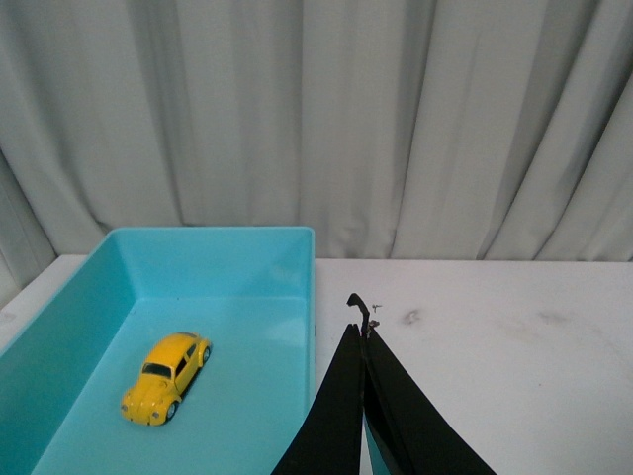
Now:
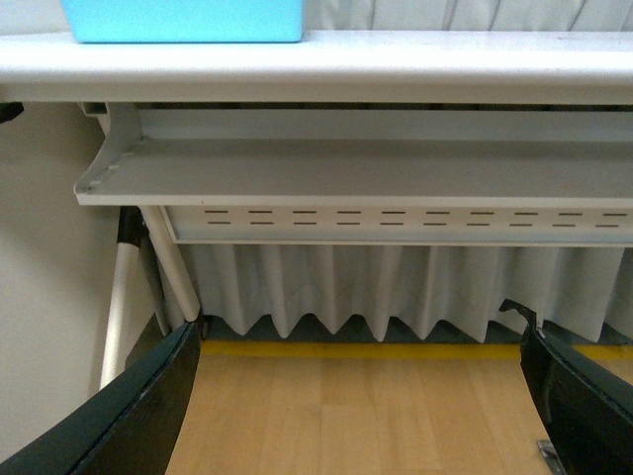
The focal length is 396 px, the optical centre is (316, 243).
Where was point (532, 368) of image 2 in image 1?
on the gripper
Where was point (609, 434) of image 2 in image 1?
on the gripper
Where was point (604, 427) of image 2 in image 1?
on the gripper
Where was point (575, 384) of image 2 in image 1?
on the gripper
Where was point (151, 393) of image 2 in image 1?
on the gripper
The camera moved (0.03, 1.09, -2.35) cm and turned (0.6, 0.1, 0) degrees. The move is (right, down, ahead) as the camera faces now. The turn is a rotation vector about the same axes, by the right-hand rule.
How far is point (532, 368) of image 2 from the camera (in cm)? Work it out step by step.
In image 1: it moves with the camera, so can't triangulate
Depth: about 9.3 cm
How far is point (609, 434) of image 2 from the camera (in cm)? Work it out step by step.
In image 1: it moves with the camera, so can't triangulate
Depth: about 7.2 cm
